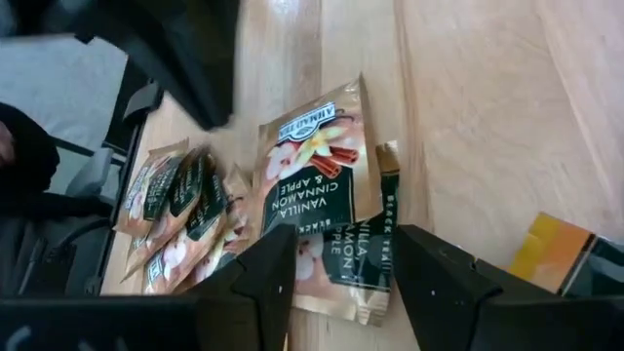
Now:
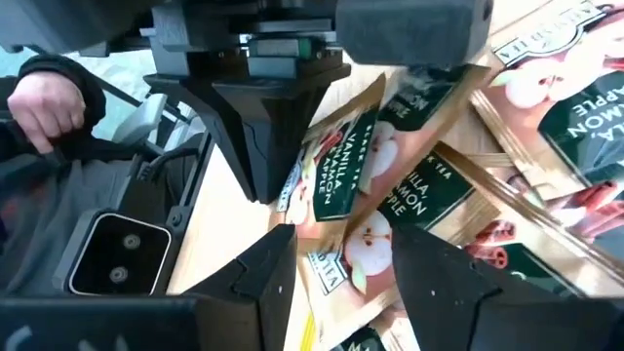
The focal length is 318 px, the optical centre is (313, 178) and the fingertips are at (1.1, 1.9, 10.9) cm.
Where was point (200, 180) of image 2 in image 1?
[110, 250]
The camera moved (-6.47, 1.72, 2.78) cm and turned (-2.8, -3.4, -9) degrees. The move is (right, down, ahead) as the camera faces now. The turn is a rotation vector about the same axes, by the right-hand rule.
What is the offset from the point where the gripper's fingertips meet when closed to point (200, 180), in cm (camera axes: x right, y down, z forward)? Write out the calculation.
Match in image 1: (110, 250)
Lens distortion: small
With the camera's turn undone = (110, 250) rotated by (2.8, 3.4, 9) degrees = (130, 202)
Disparity in x = 130 - 200 = -70 px
Pixels from centre = 130 - 313 = -183 px
Depth = (focal length · move right - pixels from centre · move ahead) / disparity = (318 · (-6.47) - (-183) · 2.78) / (-70) = (-2057.46 - (-508.74)) / (-70) = -1548.72 / (-70) = 22.1 cm
Right of the camera = (x - centre x) · depth / focal length = (200 - 313) · 22.1 / 318 = -7.9 cm
Down from the camera = (y - centre y) · depth / focal length = (180 - 178) · 22.1 / 318 = 0.1 cm
Offset = (right, down, depth) - fingertips = (-7.9, 0.1, 22.1) - (1.1, 1.9, 10.9) = (-9.0, -1.8, 11.2) cm
If I closed now, would that point be between the fingertips? no
